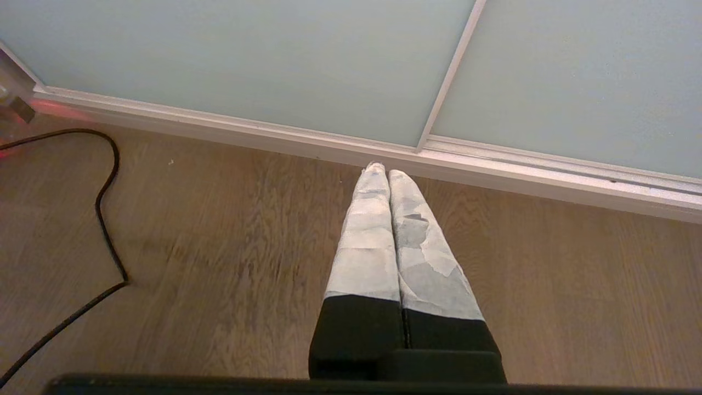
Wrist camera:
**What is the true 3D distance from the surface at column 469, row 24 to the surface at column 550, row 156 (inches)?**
about 15.6 in

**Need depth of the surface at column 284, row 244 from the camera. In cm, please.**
about 75.1 cm

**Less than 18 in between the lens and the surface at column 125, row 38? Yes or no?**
no

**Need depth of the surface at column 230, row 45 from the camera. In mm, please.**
about 598 mm

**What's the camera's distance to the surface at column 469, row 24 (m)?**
about 0.492 m

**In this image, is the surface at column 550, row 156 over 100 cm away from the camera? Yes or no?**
no

